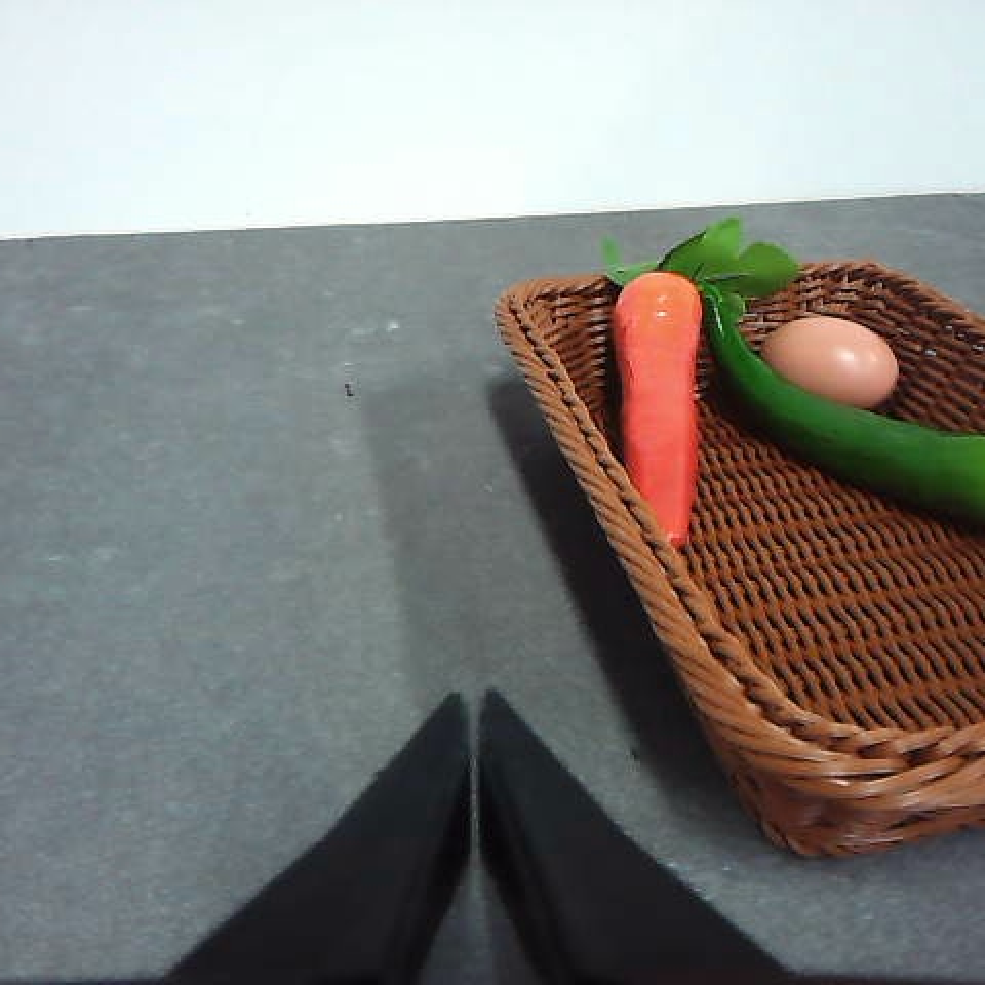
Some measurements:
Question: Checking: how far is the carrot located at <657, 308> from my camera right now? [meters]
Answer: I'd estimate 0.390 m.

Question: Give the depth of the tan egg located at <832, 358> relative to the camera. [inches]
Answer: 15.9 in from the camera.

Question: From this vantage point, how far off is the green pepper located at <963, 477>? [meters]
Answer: It's roughly 0.332 m from the lens.

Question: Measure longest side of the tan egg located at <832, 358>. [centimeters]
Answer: About 5.7 cm, I think.

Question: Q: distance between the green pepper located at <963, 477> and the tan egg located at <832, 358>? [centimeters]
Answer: That's roughly 9.1 cm.

